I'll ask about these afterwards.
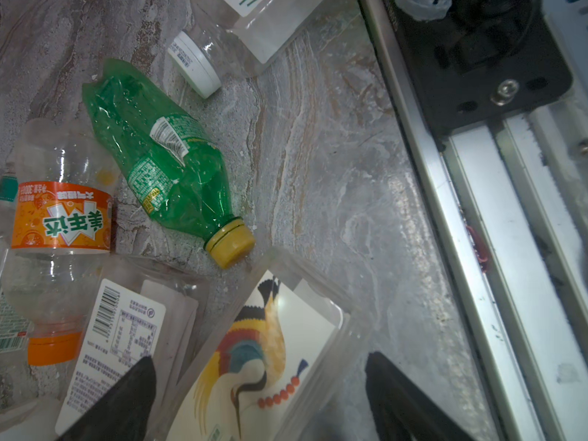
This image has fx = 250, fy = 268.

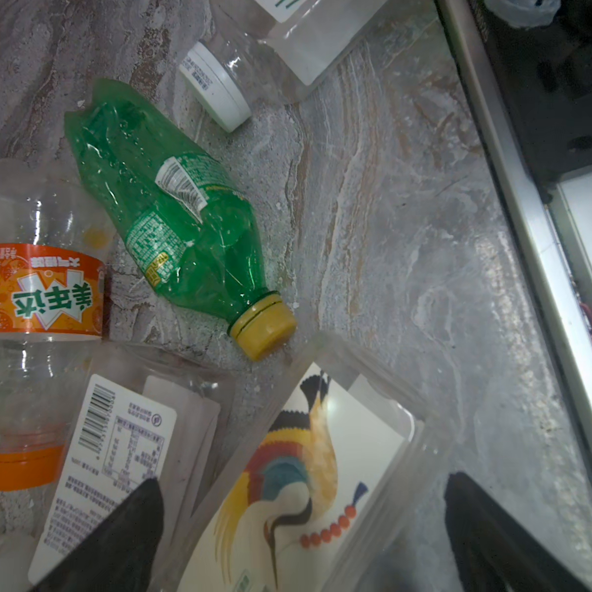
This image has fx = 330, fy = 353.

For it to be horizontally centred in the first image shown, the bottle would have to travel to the right.
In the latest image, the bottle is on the left.
